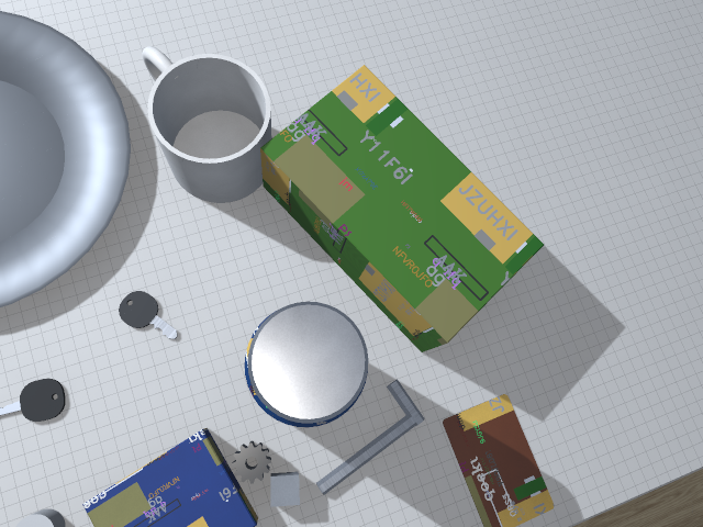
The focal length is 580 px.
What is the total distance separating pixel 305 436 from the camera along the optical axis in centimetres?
40.8

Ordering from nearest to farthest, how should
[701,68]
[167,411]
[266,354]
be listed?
[266,354]
[167,411]
[701,68]

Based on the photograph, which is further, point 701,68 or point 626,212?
point 701,68

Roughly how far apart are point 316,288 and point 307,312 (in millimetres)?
143

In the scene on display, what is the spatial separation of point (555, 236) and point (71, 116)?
1.258ft

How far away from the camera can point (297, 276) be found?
1.425ft

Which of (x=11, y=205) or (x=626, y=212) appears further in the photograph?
(x=626, y=212)

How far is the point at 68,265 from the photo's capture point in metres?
0.400

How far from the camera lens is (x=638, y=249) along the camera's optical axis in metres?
0.473

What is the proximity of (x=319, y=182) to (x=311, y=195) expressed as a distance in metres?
0.010

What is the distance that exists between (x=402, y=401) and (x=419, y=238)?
0.120 metres

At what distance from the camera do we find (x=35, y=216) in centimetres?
41.8

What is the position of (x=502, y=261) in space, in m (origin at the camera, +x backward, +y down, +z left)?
(-0.380, -0.001, -0.099)

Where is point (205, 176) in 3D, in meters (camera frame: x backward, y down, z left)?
(-0.389, -0.058, 0.097)

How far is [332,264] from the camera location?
44.0cm

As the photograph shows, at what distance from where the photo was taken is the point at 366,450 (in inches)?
15.87

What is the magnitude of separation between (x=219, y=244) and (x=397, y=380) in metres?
0.165

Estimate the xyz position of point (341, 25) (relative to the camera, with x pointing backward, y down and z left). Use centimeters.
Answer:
(-48.9, -20.0, 0.9)

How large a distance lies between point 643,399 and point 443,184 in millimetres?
231

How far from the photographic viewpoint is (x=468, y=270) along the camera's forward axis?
1.233ft

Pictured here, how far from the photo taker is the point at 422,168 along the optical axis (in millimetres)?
389

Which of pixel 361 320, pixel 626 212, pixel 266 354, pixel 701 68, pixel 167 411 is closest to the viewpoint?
pixel 266 354

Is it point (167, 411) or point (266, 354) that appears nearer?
point (266, 354)
